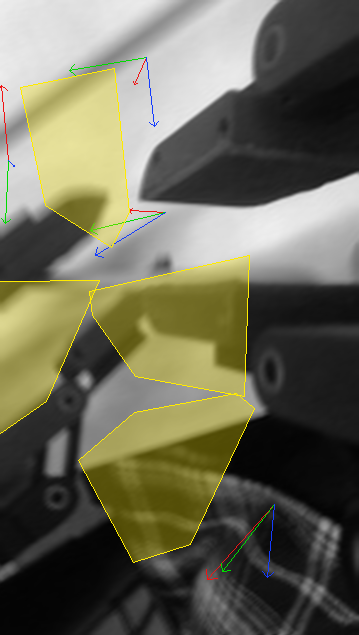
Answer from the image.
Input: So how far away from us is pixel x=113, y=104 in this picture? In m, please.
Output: Close to 0.176 metres.
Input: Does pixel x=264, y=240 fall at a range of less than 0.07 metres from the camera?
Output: Nope
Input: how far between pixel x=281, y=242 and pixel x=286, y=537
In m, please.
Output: That's roughly 0.131 metres.
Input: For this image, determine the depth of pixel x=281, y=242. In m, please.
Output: I'd say 0.169 metres.
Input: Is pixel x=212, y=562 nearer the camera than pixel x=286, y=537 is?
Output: Nope
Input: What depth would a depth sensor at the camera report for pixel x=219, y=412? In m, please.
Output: About 0.190 metres.
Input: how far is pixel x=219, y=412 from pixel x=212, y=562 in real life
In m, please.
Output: My estimate is 0.125 metres.
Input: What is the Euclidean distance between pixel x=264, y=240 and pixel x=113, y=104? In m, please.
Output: Looks like 0.068 metres.
